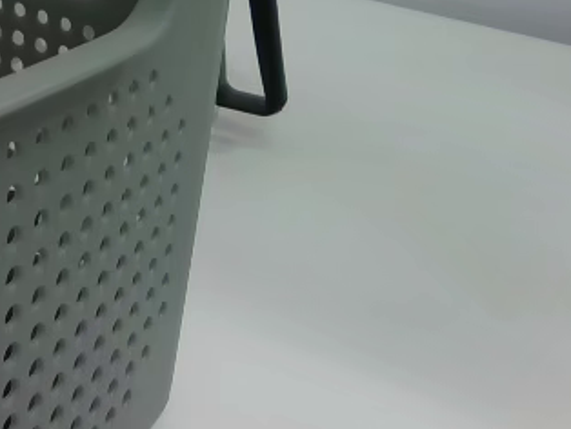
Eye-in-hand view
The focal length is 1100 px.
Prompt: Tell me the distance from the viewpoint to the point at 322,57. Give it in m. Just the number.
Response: 0.769

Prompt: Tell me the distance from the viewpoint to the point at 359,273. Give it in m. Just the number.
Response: 0.499

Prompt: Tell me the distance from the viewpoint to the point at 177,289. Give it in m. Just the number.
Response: 0.348

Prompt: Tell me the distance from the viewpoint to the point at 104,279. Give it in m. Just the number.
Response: 0.294

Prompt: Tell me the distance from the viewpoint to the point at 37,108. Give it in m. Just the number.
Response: 0.232

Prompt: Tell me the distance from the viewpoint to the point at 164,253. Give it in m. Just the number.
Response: 0.329

